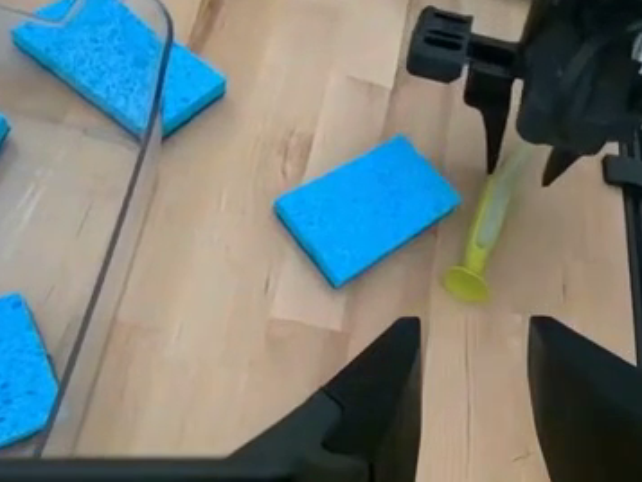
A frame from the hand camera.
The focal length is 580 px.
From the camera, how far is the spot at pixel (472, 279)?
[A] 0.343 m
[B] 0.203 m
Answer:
A
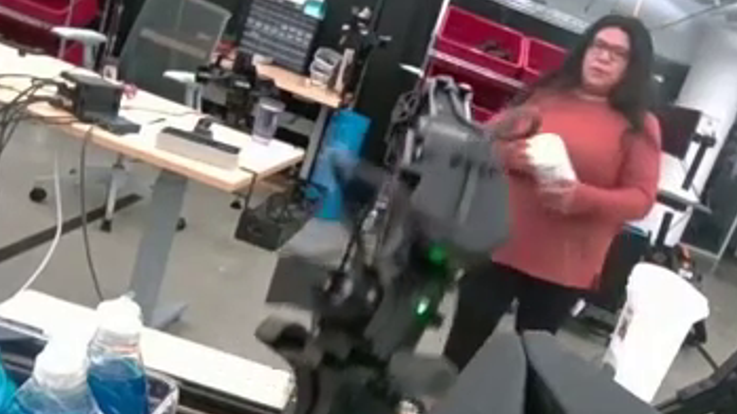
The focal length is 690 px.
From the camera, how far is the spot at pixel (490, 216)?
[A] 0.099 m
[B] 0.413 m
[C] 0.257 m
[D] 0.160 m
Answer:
B
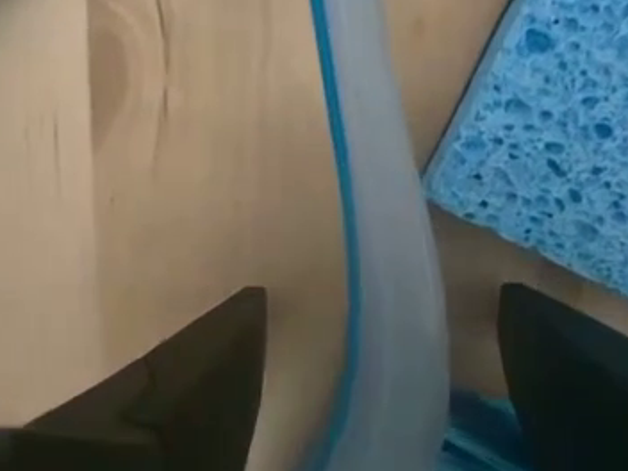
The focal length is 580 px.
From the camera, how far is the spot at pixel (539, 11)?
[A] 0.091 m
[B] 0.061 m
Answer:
A
